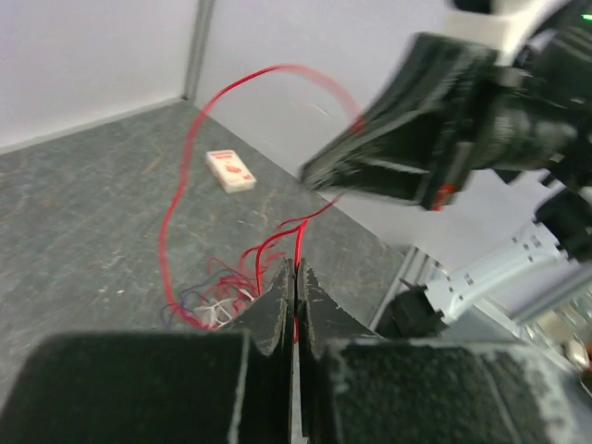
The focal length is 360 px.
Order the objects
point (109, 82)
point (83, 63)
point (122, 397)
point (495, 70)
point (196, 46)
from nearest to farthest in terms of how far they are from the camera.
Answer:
1. point (122, 397)
2. point (495, 70)
3. point (83, 63)
4. point (109, 82)
5. point (196, 46)

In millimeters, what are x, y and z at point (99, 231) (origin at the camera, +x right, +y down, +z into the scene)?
(-337, 15, 600)

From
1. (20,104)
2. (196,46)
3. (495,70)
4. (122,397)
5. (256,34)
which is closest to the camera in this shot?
(122,397)

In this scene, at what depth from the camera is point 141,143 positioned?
2.575 ft

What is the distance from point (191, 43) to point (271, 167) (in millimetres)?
372

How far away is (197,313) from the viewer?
1.865ft

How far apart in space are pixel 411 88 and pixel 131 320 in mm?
491

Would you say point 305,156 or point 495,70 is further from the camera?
point 305,156

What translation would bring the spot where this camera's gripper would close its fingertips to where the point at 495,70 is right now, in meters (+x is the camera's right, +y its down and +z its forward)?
(0.111, -0.105, 0.052)

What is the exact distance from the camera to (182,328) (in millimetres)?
544

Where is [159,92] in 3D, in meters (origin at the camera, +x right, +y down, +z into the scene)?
(-0.362, -0.330, 0.916)

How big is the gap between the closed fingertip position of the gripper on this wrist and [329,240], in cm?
65.1

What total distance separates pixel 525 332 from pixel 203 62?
103.0 centimetres

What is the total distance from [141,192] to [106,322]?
27.1 centimetres

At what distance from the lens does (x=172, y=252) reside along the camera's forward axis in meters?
0.63

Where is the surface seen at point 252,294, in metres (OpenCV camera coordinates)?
(-0.085, 0.125, 0.631)

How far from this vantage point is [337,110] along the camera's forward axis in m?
0.82

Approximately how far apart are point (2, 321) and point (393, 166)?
0.53 metres

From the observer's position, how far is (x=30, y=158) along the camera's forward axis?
0.65m

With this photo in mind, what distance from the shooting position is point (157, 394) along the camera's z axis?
0.100 feet

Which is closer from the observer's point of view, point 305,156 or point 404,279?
point 404,279

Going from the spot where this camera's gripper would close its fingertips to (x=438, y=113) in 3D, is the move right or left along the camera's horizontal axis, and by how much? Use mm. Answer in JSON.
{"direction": "right", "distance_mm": 84}

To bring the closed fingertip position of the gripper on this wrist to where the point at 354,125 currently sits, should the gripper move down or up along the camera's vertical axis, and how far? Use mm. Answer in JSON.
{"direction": "up", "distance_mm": 80}

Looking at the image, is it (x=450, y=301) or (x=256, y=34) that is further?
(x=256, y=34)

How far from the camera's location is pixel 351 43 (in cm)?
73.9

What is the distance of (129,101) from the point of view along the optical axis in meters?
0.85

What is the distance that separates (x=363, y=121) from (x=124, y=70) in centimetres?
75.4
